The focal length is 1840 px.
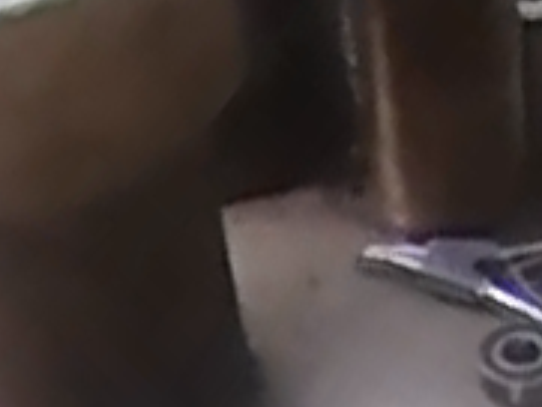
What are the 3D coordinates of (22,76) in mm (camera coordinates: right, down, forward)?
(-67, -34, 500)

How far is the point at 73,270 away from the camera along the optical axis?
0.567 m

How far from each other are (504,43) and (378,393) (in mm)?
145

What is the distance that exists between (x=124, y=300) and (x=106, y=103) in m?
0.085

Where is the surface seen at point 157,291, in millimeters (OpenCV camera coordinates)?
(-36, 28, 596)

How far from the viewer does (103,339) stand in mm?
590

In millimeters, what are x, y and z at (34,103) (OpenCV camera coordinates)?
(-65, -28, 509)

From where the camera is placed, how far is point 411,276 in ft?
2.301

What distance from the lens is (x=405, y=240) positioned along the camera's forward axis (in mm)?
715

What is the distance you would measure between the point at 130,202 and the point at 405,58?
16.9 centimetres

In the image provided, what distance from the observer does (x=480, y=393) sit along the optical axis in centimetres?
65.1

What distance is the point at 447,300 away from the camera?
27.23 inches

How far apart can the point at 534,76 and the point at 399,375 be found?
0.453ft

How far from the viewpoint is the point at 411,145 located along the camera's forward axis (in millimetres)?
716

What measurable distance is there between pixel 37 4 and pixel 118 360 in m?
0.151

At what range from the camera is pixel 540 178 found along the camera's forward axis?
0.736 m

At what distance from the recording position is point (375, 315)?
0.696 m
